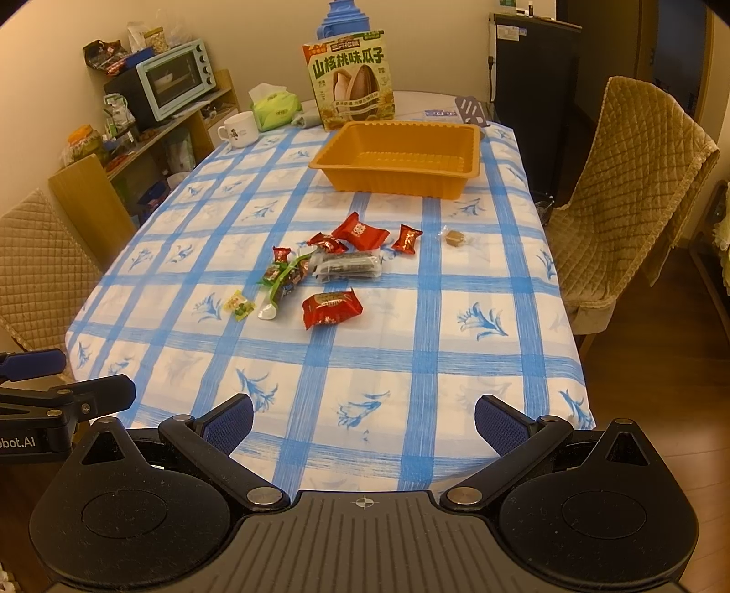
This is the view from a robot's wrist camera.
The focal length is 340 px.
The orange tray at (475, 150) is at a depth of 50.0 cm.
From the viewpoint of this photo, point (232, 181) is 67.3 cm away.
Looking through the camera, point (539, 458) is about 6.7 cm away.
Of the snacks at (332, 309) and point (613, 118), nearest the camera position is the snacks at (332, 309).
